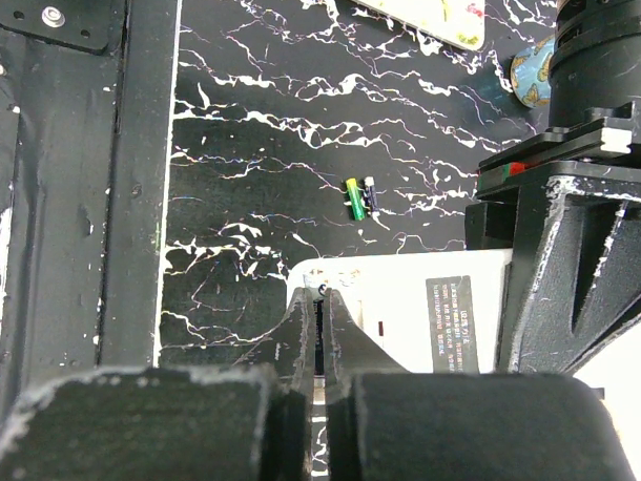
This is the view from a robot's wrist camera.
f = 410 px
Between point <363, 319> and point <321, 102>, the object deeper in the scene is point <321, 102>.
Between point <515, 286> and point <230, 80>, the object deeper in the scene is point <230, 80>.
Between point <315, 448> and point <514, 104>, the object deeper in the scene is point <514, 104>.
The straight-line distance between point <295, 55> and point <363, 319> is 0.340 metres.
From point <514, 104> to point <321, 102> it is 0.324 metres.
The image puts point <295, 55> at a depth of 0.409 metres.
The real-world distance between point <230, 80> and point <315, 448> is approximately 0.347 metres.
